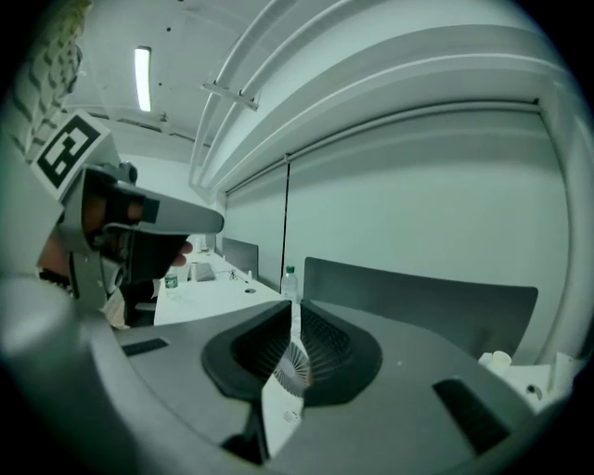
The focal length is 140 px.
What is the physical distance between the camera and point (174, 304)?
46.8 cm

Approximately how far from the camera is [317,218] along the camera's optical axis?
3.015 feet

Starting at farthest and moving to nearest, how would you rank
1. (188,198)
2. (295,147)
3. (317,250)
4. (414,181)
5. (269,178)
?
(188,198) > (269,178) > (295,147) > (317,250) > (414,181)

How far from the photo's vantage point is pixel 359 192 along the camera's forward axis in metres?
0.711

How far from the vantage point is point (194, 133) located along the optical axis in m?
2.359

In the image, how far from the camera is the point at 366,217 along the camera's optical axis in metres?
0.682

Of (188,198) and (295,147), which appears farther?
(188,198)

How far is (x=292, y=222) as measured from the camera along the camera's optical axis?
109.7cm

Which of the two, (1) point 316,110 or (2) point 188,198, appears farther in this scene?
(2) point 188,198

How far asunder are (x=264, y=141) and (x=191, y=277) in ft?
4.100

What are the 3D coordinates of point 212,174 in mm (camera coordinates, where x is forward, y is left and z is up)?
(2211, 1512, 1052)

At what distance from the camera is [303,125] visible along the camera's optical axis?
0.779 m

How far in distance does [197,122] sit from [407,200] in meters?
3.622

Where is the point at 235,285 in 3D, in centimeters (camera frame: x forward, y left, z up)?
(81.3, 38.1, -33.1)

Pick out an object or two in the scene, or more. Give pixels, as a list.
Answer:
- fan (293, 364)

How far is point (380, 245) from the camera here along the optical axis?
0.623 metres

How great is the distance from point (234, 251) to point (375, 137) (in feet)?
4.382

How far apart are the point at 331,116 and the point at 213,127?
2642 mm
